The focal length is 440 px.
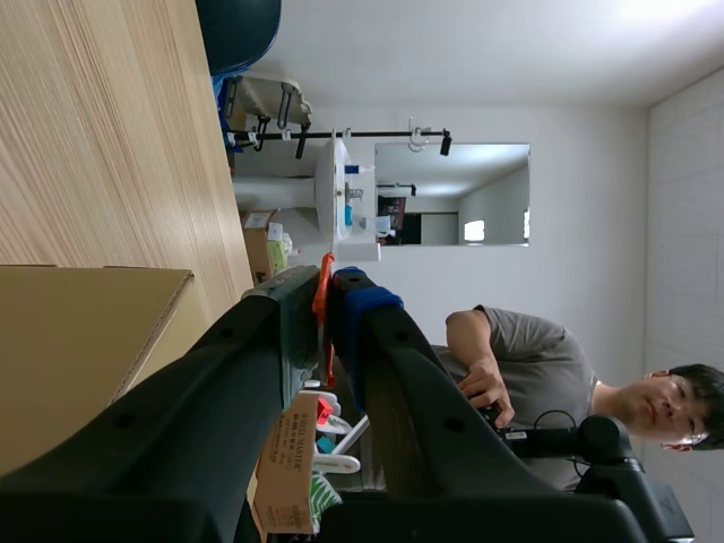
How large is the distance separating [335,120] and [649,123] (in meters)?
1.801

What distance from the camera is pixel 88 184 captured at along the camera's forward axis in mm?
273

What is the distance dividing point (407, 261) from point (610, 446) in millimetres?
1804

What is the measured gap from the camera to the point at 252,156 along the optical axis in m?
2.421

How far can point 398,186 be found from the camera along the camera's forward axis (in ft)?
8.969

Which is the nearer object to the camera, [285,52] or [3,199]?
[3,199]

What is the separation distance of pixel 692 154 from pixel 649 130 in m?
0.370

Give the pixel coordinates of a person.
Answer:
(532, 362)

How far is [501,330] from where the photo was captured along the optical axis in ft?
3.340

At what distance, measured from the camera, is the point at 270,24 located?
19.52 inches

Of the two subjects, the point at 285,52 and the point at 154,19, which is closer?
the point at 154,19

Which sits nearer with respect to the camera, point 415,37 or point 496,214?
point 415,37

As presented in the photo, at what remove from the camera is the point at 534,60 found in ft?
6.430

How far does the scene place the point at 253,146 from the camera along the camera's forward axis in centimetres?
236.9

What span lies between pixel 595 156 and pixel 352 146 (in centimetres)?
140.8

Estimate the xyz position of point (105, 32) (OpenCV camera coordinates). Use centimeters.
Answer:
(-17.5, -15.8, 29.0)

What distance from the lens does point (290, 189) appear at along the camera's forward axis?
235.1cm

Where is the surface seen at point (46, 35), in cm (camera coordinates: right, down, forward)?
(-17.5, -12.7, 23.8)
